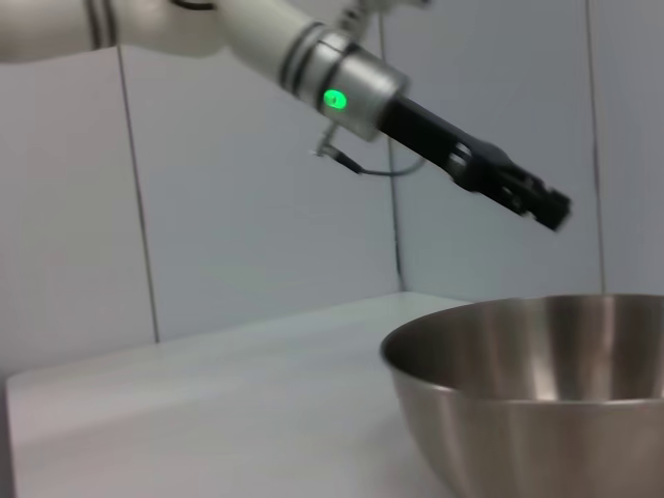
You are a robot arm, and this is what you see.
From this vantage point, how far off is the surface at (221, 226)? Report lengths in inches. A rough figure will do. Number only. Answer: 35
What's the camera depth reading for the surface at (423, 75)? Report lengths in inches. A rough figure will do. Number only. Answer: 36
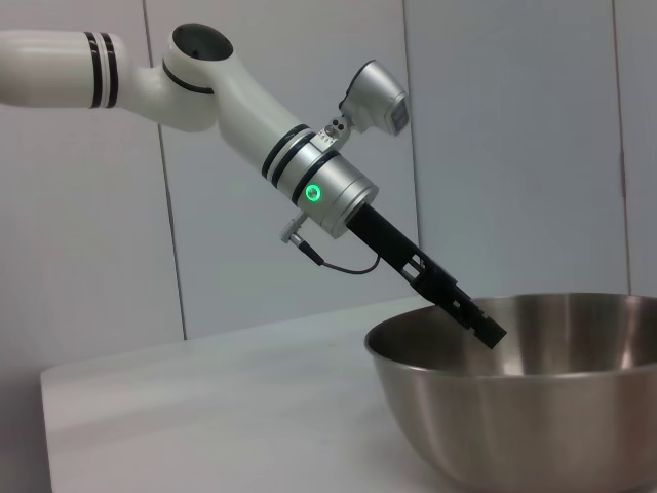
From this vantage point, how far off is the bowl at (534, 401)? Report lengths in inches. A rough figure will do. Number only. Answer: 13
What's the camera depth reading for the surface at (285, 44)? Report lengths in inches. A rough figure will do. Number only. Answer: 35
